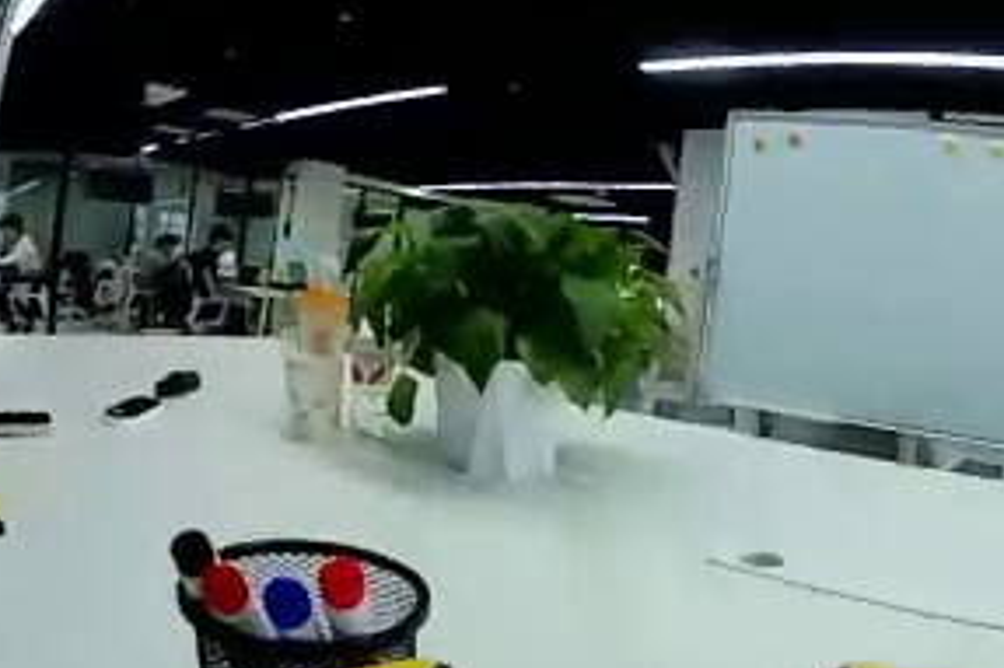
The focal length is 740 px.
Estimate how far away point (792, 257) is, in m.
1.429
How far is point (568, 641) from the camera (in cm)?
41.6
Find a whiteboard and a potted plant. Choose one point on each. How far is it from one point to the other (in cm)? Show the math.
Whiteboard: at (897, 257), depth ≈ 132.6 cm
Potted plant: at (533, 309), depth ≈ 72.6 cm
Offset across the image ≈ 62.7 cm
Depth offset = 132.6 - 72.6 = 60.0 cm
Straight-line distance = sqrt(offset across the image^2 + depth offset^2) = sqrt(62.7^2 + 60.0^2) = 86.8 cm
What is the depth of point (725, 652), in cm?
41.9
